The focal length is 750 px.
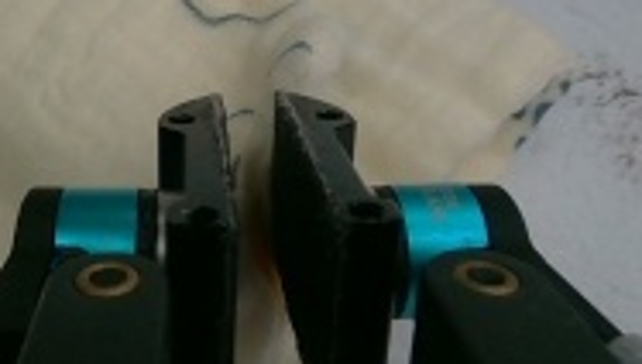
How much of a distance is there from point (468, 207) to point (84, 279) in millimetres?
42

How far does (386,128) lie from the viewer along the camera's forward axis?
5.20 inches

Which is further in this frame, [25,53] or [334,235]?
[25,53]

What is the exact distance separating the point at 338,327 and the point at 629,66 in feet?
0.36

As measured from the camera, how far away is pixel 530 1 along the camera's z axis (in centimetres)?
16.8

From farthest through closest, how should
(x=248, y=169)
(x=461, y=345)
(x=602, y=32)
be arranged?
(x=602, y=32), (x=248, y=169), (x=461, y=345)

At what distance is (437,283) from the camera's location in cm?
7.1

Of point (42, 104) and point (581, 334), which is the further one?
point (42, 104)

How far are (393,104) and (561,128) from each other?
3.6 centimetres

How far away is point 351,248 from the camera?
0.250 ft

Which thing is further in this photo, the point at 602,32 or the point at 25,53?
the point at 602,32

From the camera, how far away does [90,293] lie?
65 millimetres

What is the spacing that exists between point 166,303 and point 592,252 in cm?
9.7

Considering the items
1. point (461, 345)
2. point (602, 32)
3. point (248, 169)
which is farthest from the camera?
point (602, 32)

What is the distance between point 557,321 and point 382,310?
0.02 meters

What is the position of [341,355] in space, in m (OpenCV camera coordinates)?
(0.002, 0.017, 0.078)

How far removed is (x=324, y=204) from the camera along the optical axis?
3.18 inches

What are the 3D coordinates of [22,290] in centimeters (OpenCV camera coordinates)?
(-3.0, 1.1, 7.2)

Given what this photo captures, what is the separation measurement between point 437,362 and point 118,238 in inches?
1.36

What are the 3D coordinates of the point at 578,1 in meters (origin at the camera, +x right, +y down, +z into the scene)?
(0.053, -0.039, 0.169)

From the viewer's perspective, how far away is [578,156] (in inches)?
5.93

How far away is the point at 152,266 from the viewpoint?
6.9cm

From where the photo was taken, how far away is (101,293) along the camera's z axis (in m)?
0.07
